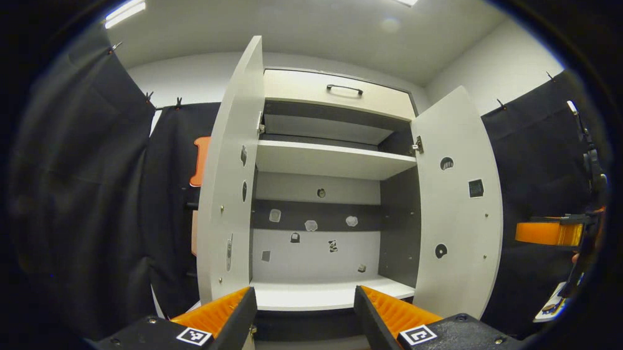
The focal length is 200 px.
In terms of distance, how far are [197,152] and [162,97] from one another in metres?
0.560

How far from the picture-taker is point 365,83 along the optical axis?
32.4 centimetres

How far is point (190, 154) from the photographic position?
2.089 ft

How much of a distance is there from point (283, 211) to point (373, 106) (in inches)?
10.67

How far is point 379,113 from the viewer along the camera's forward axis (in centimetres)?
31.2

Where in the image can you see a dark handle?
(343, 89)

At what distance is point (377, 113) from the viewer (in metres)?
0.311

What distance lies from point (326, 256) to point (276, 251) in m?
0.101

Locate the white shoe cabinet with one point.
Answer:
(332, 160)

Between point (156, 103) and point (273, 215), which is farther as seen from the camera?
point (156, 103)

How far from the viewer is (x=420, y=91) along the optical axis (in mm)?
1127

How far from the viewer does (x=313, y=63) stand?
0.995 meters

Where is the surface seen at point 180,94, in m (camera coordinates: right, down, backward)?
(-0.662, -0.493, -0.790)

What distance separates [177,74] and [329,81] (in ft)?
3.473

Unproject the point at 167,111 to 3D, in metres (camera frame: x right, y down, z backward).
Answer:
(-0.582, -0.315, -0.621)

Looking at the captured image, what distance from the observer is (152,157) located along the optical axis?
0.587 m

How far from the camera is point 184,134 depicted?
25.05 inches

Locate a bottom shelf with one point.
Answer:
(320, 294)

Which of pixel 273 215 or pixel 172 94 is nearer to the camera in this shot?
pixel 273 215
